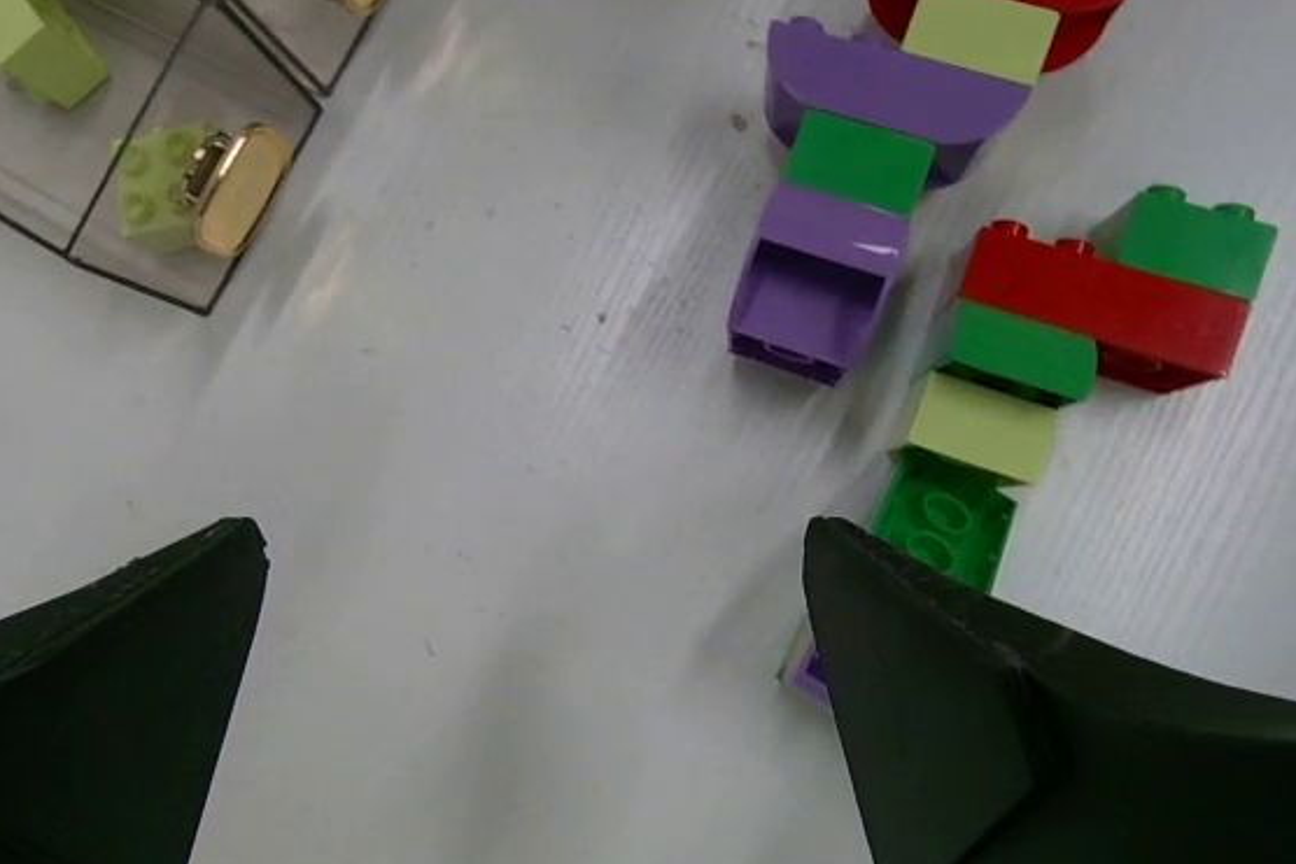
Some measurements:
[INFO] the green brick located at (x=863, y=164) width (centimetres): 1.8
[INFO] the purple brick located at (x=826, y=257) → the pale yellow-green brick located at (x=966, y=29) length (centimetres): 7.1
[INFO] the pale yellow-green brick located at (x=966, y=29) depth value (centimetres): 21.5
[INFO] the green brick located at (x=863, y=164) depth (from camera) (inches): 8.5
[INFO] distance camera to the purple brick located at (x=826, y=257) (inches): 7.9
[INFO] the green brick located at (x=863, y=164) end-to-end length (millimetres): 31
